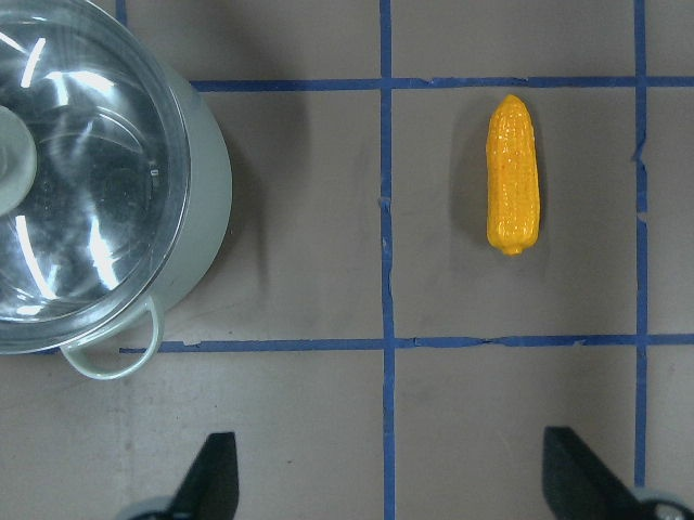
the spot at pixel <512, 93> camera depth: 45.9 cm.
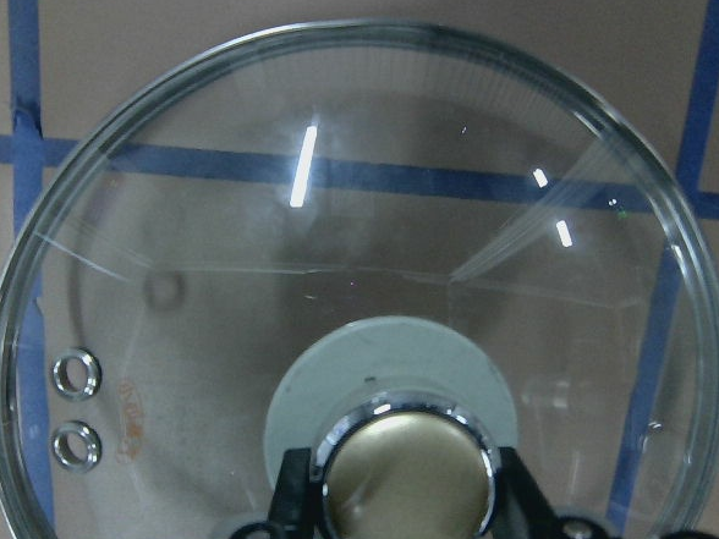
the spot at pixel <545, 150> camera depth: 20.4 cm.
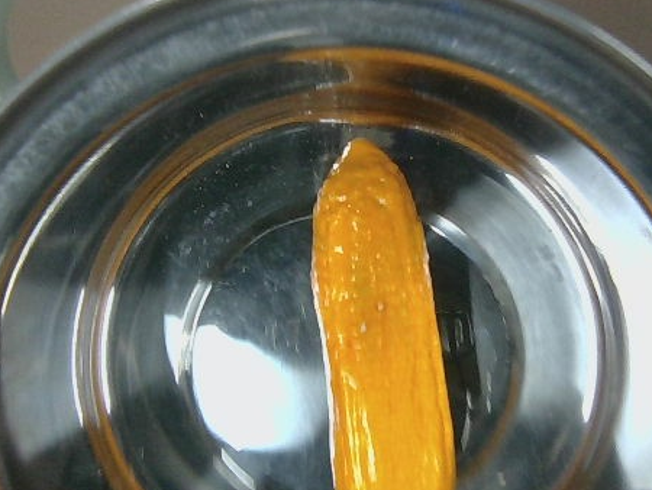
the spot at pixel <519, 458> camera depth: 25.4 cm.
